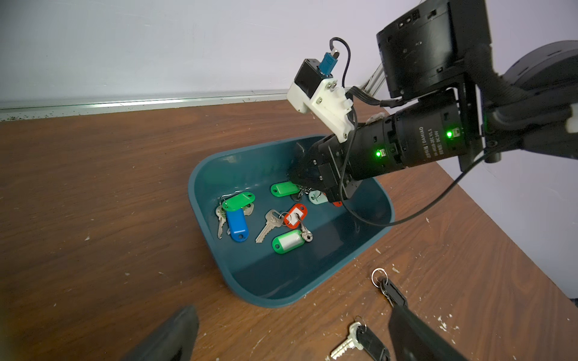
With the dark teal storage box at <269, 279> as the fixed target, is the green-tagged key at <243, 198> moved down or up in the image?
(A) up
(B) down
B
Do the gripper's fingertips sit within 9 cm of the bare key at <274, 221>, measured in a straight line?
(A) Yes
(B) No
B
For the green-tagged key at <243, 198> to reach the location of the green tag at <287, 241>, what distances along the camera's left/right, up/down and forward/back are needed?
(A) right: 6.0 cm / up: 5.3 cm / back: 0.9 cm
(B) right: 6.0 cm / down: 5.3 cm / back: 0.9 cm
(C) left: 6.0 cm / down: 5.3 cm / back: 0.9 cm
(D) left: 6.0 cm / up: 5.3 cm / back: 0.9 cm
B
Seen in this image, does the dark teal storage box at <269, 279> lie right or left of the gripper?
(A) left
(B) right
A
Would a 20 cm advance along the gripper axis leave the fingertips short of the level of the dark teal storage box at <269, 279>?
(A) No
(B) Yes
A
